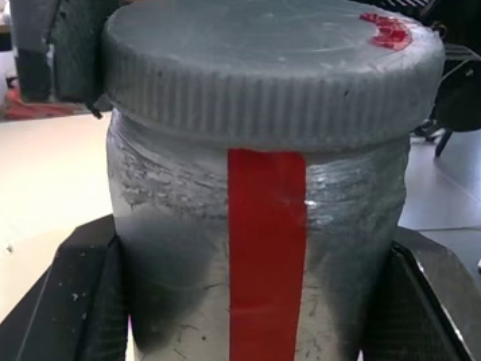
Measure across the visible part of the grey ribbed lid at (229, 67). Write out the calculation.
Physical size ≈ 4.4 cm
Opposite edges: (102, 59), (439, 81)
Apparent size = √((439 - 102)² + (81 - 59)²) = 338 px
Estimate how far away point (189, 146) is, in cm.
6.5
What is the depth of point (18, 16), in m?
0.064
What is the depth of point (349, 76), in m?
0.061
